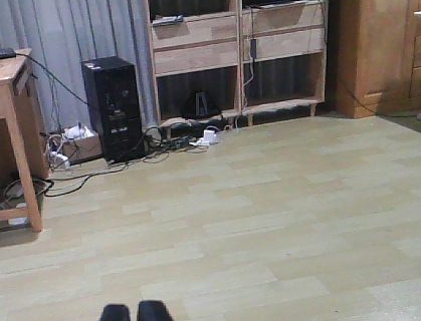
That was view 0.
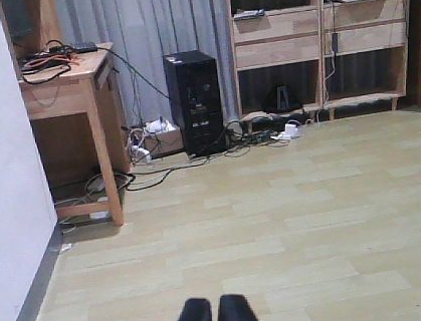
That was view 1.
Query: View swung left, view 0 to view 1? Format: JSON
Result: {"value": "yes"}
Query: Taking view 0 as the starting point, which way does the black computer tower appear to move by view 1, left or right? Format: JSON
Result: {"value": "right"}
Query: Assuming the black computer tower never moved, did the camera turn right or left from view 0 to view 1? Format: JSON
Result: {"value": "left"}
